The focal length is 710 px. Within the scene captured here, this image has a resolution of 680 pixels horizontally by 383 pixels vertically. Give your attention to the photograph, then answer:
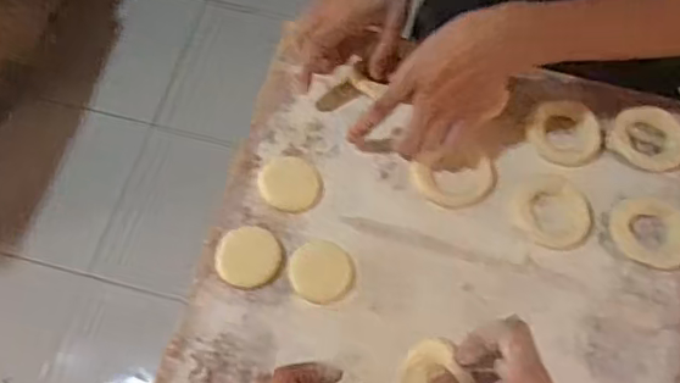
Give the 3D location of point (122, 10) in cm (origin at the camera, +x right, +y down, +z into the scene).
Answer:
(-57.1, -47.5, 185.5)

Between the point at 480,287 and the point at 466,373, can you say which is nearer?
the point at 466,373

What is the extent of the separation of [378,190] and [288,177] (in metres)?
0.08

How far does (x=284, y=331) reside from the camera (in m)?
0.60

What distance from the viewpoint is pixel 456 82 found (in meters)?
0.61

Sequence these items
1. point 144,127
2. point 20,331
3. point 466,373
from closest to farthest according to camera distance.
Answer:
1. point 466,373
2. point 20,331
3. point 144,127

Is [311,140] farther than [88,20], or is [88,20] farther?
[88,20]

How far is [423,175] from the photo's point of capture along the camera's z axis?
64.9 cm

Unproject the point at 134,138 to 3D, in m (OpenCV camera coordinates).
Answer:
(-0.484, -0.125, 1.666)

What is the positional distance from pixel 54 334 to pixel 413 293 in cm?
115.9

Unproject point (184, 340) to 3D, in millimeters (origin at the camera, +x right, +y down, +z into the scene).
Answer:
(-131, 126, 597)

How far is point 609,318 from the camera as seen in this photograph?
596 millimetres

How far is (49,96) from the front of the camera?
5.658ft

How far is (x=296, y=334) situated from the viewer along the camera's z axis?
1.969ft

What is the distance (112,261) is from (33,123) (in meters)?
0.40

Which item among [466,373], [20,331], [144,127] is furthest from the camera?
[144,127]

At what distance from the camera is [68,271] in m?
1.61

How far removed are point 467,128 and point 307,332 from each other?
227 mm

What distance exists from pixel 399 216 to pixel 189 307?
7.89 inches

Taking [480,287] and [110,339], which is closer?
[480,287]

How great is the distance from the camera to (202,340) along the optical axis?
590mm

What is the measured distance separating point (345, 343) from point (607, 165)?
291 millimetres

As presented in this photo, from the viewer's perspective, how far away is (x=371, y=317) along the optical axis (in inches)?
23.86
